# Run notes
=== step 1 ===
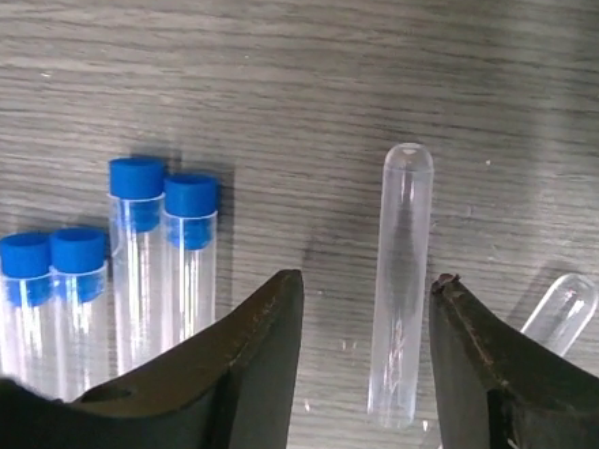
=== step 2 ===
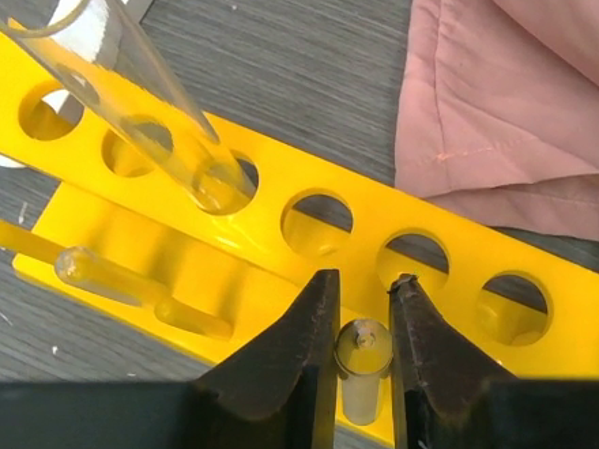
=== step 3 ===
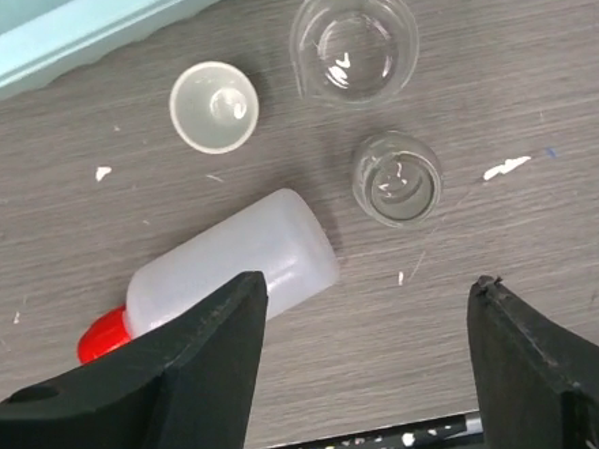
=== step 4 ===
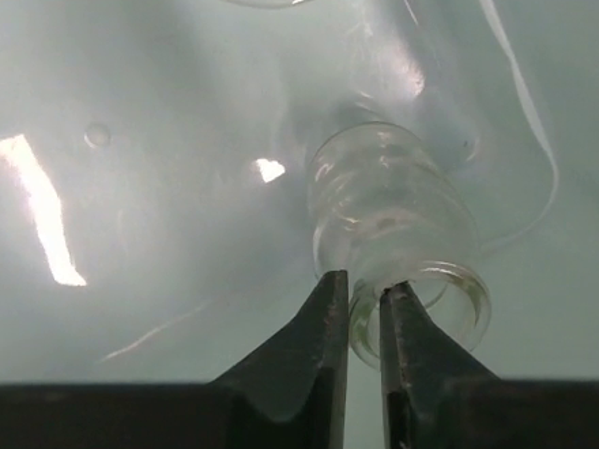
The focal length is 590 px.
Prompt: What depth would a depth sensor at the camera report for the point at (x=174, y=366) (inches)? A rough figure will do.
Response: About 10 inches

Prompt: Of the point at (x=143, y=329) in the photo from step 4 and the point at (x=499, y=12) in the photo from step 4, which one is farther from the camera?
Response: The point at (x=143, y=329) in the photo from step 4

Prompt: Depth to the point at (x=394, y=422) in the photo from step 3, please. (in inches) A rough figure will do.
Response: About 15 inches

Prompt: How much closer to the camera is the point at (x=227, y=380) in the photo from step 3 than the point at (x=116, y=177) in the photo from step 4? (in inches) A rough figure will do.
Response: 4 inches

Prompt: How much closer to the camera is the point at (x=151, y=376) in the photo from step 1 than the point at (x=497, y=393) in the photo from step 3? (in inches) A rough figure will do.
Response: 1 inch

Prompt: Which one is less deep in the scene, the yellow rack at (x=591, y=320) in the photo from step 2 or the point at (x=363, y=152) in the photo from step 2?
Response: The yellow rack at (x=591, y=320) in the photo from step 2

